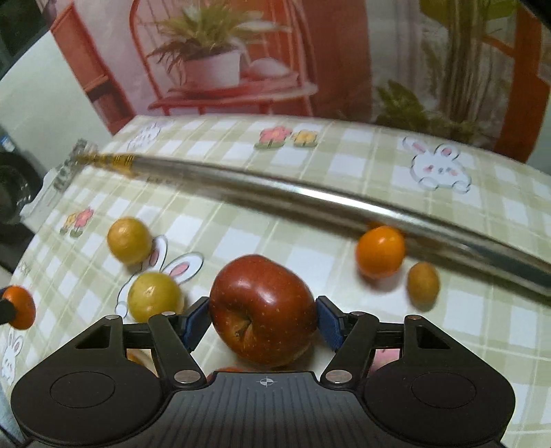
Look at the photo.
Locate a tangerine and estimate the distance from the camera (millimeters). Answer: (380, 251), 159 millimeters
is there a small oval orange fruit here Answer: Yes
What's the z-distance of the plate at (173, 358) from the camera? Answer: I can't find the plate in this picture.
